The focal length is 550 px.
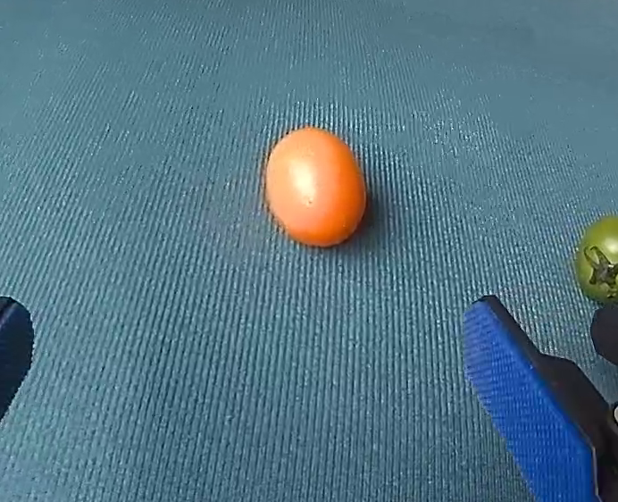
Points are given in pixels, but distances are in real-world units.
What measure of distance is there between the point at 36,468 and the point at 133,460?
29 millimetres

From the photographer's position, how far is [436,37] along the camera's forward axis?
31.2 cm

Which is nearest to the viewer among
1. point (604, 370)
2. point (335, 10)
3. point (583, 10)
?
point (604, 370)

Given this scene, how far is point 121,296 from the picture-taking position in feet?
0.582

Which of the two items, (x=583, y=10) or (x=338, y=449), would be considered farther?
(x=583, y=10)

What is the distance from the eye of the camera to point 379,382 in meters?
0.174

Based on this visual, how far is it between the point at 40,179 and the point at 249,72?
4.64 inches

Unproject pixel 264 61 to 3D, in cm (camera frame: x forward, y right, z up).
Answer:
(27.0, -2.2, 9.7)

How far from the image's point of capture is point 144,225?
196mm

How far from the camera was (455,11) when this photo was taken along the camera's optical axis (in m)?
0.342

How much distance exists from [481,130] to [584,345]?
0.120 meters

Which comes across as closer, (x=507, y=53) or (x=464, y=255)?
(x=464, y=255)

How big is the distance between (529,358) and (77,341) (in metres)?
0.133

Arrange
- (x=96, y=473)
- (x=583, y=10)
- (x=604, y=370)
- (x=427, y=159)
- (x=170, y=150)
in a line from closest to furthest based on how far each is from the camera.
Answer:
(x=96, y=473), (x=604, y=370), (x=170, y=150), (x=427, y=159), (x=583, y=10)

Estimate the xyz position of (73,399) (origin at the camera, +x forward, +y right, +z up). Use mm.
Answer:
(152, -69, -48)

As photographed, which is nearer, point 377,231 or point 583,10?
point 377,231

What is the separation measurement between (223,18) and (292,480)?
247mm

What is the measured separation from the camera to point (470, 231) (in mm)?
219

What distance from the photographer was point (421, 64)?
0.291 meters

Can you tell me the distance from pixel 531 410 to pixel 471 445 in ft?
0.283

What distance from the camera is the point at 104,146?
0.706ft

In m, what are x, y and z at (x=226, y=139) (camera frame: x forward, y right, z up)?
(0.230, -0.035, 0.047)

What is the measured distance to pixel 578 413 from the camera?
0.078 metres
